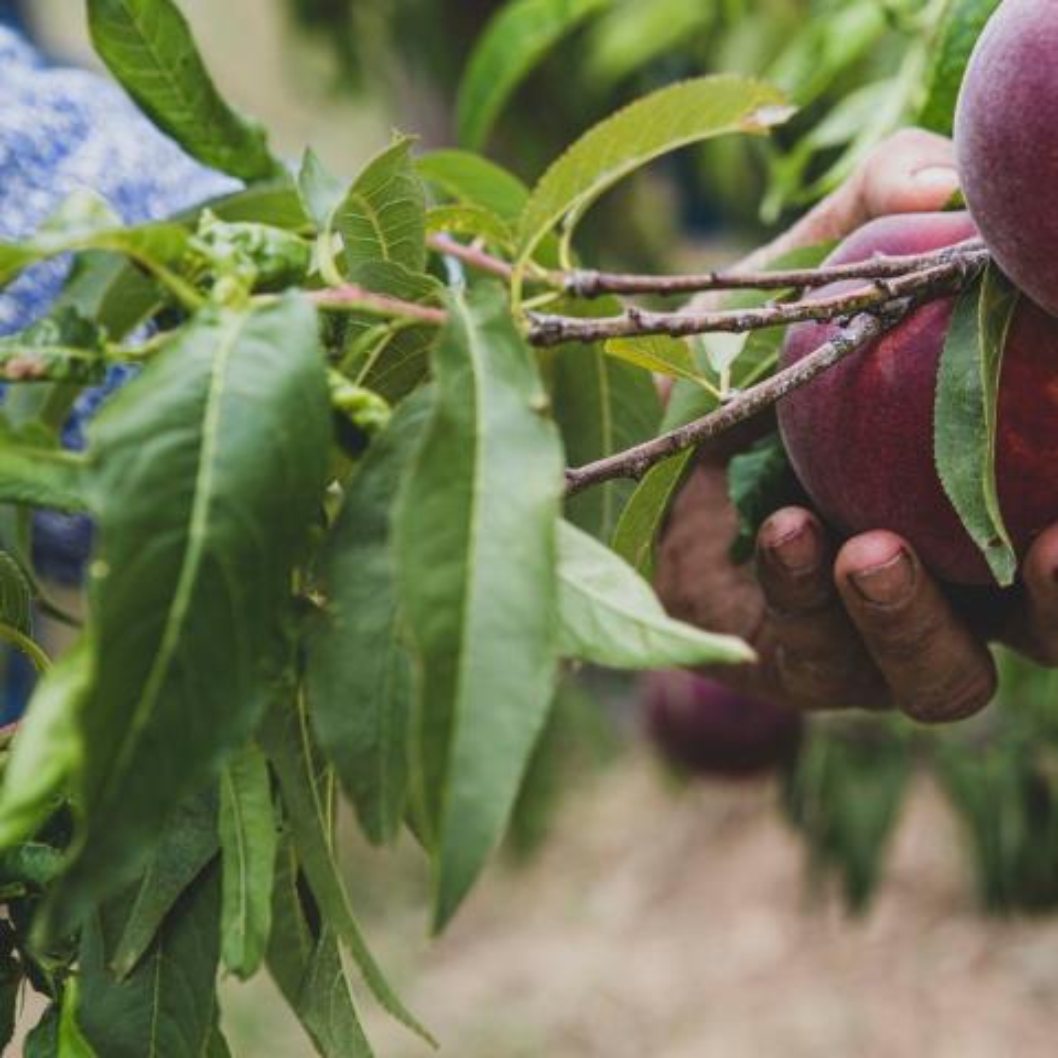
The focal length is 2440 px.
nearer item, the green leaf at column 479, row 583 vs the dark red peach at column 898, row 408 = the green leaf
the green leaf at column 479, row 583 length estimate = 11.1 centimeters
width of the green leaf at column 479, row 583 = 2.7 centimeters
